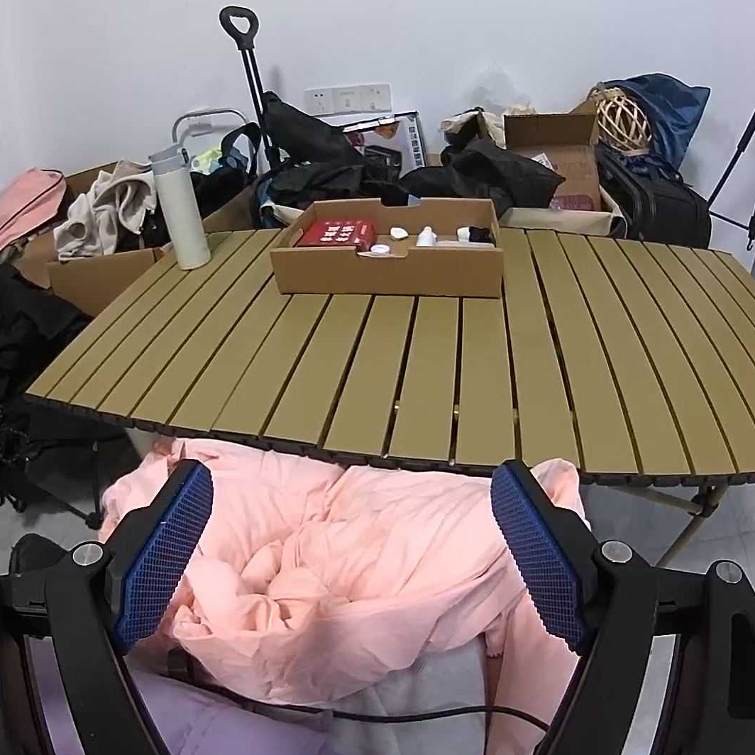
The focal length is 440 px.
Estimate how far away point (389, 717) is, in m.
0.179
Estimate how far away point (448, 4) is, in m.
0.892
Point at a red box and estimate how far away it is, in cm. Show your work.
Position in the image: (342, 232)
Edge pixels: (303, 235), (375, 235)
Size in the image = 375 - 303 = 72 px
Real size: about 11.6 cm
Distance from the camera = focal length * real size / size in the image = 440 * 11.6 / 72 = 70.9 cm
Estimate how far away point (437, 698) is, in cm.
18.6
